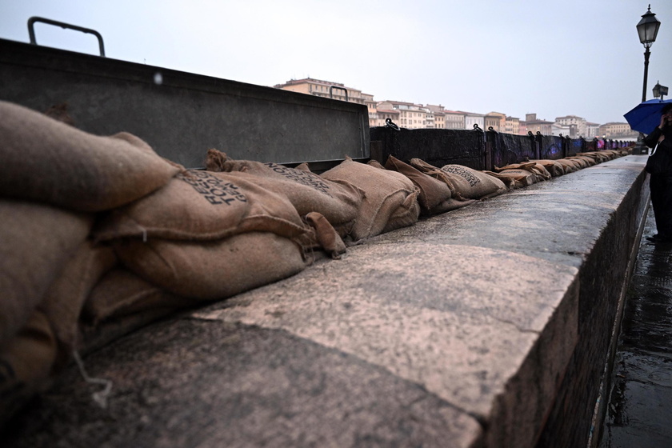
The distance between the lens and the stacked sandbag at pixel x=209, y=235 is 939 mm.
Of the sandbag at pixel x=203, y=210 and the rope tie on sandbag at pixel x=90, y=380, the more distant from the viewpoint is the sandbag.
